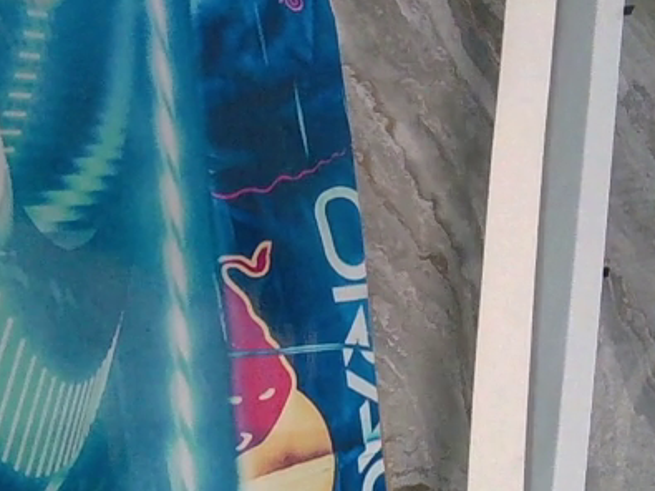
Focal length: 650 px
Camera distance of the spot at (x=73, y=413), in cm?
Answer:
Its depth is about 14.7 centimeters.
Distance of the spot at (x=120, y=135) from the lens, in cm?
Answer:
Maybe 16.6 centimeters.
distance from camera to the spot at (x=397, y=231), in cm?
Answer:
Around 22.8 centimeters.
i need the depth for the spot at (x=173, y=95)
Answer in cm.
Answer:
Roughly 17.8 centimeters from the viewpoint.
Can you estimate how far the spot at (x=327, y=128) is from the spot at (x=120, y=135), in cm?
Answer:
approx 7.0 centimeters
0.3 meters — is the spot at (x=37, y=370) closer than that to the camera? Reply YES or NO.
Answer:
YES
